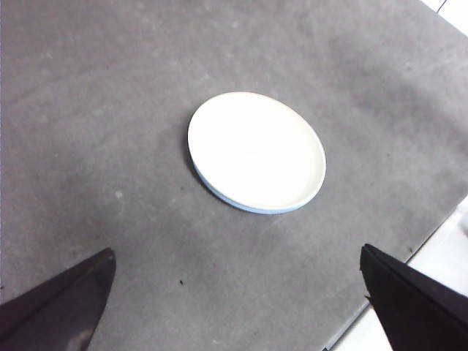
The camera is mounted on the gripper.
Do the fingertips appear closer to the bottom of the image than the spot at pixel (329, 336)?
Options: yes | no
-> no
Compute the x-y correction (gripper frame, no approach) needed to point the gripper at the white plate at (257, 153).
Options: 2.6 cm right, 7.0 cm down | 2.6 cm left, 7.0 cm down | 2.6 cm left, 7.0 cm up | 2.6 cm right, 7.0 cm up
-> 2.6 cm right, 7.0 cm down
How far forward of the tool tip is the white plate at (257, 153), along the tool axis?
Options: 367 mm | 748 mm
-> 367 mm
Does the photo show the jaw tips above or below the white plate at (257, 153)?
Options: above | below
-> below
